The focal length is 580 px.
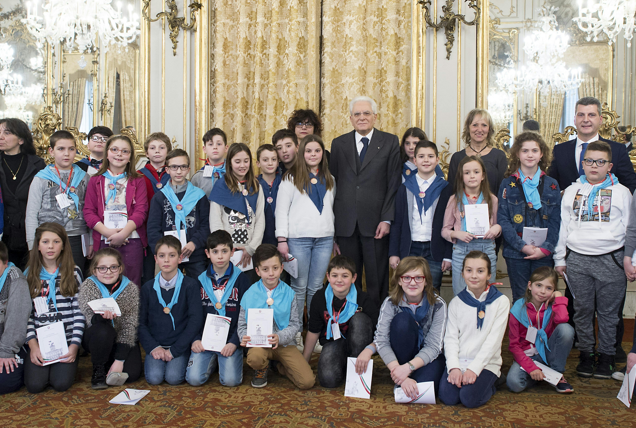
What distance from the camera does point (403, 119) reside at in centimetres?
511

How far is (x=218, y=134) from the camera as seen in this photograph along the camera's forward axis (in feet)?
12.8

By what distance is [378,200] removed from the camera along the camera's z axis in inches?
149

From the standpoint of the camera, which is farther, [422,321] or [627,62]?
[627,62]

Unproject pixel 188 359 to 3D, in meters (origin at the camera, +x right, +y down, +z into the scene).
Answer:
(-0.73, 0.82, 3.26)

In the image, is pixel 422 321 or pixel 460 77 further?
pixel 460 77

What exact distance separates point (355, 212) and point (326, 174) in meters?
0.31

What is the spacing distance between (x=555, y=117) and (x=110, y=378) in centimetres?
394

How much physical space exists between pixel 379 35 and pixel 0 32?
366cm

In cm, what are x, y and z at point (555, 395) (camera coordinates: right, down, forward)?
(122, 93, 305)

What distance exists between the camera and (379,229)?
148 inches

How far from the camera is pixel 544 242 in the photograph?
11.5 ft

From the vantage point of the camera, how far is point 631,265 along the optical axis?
3306 mm

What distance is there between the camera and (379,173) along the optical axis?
3.82 m

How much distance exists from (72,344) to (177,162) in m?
1.25

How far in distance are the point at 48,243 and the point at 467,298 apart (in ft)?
7.54

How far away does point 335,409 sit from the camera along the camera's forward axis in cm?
284

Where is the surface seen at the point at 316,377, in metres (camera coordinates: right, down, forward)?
(-0.01, 0.94, 3.36)

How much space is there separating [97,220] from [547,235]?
9.05ft

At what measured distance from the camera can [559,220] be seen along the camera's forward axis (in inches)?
139

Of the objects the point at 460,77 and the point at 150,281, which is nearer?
the point at 150,281
